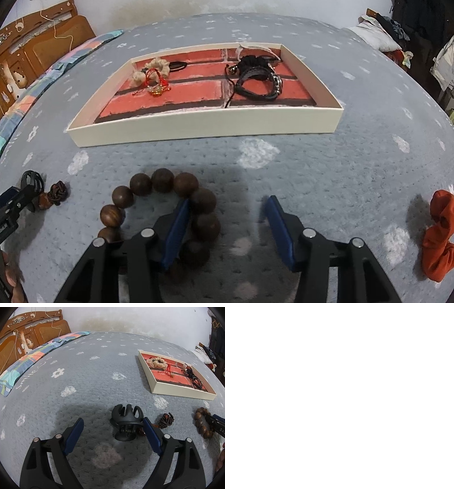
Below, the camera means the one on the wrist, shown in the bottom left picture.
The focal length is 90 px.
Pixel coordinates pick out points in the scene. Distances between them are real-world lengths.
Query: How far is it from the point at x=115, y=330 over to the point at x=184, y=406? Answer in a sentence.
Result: The Euclidean distance from the point at x=115, y=330 to the point at x=184, y=406 measures 144.6cm.
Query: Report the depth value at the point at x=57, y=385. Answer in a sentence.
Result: From the lens, the point at x=57, y=385 is about 20.1cm away.
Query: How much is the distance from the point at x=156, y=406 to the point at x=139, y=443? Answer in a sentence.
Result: distance from the point at x=156, y=406 to the point at x=139, y=443 is roughly 8.7cm
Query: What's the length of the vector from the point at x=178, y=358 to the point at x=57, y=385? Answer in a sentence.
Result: The distance separating the point at x=178, y=358 and the point at x=57, y=385 is roughly 68.8cm.
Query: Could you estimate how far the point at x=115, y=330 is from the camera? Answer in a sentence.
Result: The distance between the lens and the point at x=115, y=330 is 109.7cm.
